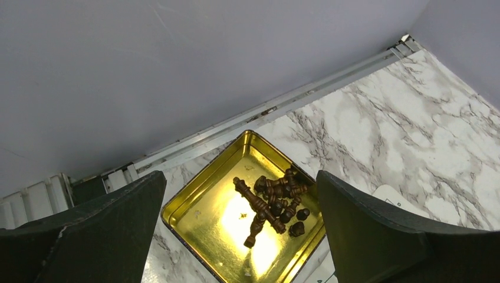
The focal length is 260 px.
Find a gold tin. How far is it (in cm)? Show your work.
Location: (207, 214)
Opposite edges: (205, 265), (302, 171)
Size in the image = √((302 − 205)² + (265 − 171)²) = 135 px
Real size ≈ 18.0 cm
Depth = focal length × real size / size in the image = 260 × 18.0 / 135 = 34.7 cm
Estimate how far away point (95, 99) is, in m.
0.28
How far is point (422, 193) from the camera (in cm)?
40.4
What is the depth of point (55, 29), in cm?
20.6
